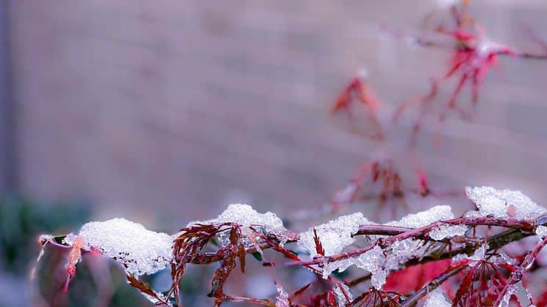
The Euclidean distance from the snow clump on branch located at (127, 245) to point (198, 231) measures 4 cm.
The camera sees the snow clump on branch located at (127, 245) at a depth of 57 cm.
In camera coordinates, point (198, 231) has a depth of 55 cm.
